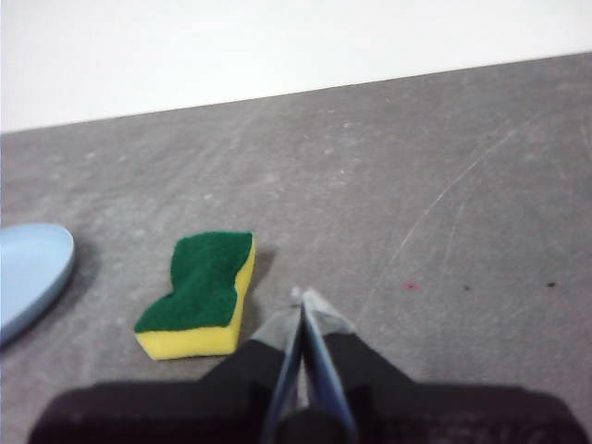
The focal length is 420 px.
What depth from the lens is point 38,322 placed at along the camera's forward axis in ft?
1.149

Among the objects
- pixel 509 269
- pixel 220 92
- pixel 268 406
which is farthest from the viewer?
pixel 220 92

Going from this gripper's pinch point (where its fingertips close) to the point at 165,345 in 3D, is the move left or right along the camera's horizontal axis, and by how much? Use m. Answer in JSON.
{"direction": "left", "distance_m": 0.091}

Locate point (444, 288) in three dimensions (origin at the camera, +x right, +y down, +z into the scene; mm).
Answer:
(99, 47, 294)

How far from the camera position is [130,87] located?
835 mm

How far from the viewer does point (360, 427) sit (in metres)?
0.067

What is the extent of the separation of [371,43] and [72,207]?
1.743ft

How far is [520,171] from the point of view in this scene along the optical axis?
0.401m

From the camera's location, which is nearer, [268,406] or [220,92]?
[268,406]

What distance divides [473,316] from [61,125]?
3.093 feet

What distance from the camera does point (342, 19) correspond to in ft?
2.304

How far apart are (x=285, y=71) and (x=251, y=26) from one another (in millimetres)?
95

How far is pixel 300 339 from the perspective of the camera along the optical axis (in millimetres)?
116

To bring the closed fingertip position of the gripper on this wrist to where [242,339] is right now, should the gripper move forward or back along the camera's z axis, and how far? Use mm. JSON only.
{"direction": "forward", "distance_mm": 157}

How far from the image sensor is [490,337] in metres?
0.253

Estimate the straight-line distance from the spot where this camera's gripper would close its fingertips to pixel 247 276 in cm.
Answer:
19.9

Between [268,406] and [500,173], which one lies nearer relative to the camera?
[268,406]

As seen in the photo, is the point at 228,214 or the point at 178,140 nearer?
the point at 228,214

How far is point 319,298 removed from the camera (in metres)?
0.310

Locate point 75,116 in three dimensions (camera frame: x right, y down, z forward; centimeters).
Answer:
(-48.6, -22.4, 89.4)

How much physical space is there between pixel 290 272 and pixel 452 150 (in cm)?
24.7

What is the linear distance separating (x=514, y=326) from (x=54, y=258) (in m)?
0.400

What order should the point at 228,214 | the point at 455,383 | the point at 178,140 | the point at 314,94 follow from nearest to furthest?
the point at 455,383, the point at 228,214, the point at 178,140, the point at 314,94

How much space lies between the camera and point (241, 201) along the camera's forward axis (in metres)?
0.462

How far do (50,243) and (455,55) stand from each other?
0.653m

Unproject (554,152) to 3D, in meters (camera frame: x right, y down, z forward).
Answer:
(0.251, -0.069, 0.419)

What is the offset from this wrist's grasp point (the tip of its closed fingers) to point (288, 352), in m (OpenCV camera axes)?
(-0.003, 0.004, -0.039)
